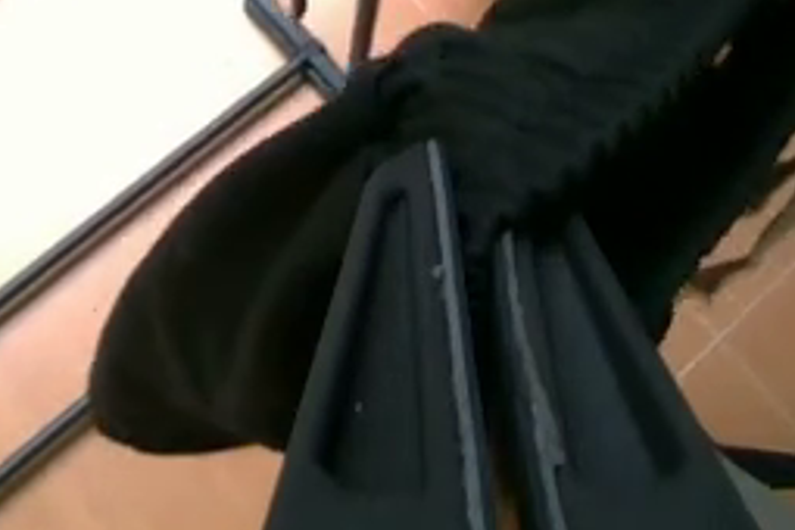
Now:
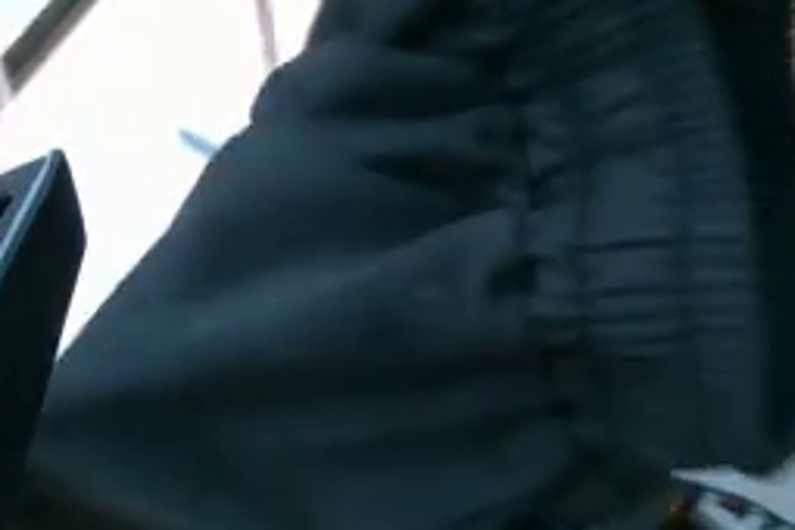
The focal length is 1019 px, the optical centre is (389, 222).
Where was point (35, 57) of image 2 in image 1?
out of view
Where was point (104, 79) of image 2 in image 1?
out of view
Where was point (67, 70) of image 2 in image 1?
out of view
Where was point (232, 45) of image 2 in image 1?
out of view
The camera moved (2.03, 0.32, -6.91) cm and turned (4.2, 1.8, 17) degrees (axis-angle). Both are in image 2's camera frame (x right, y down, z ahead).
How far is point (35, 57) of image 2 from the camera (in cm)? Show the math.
In image 1: out of view, so can't triangulate
Estimated depth ≈ 151.5 cm
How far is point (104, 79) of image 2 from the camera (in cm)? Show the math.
In image 1: out of view, so can't triangulate
Estimated depth ≈ 150.7 cm
